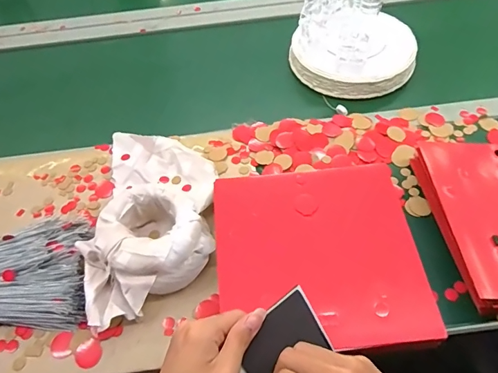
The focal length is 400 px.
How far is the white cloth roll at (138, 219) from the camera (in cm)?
52.0
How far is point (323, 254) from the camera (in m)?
0.453
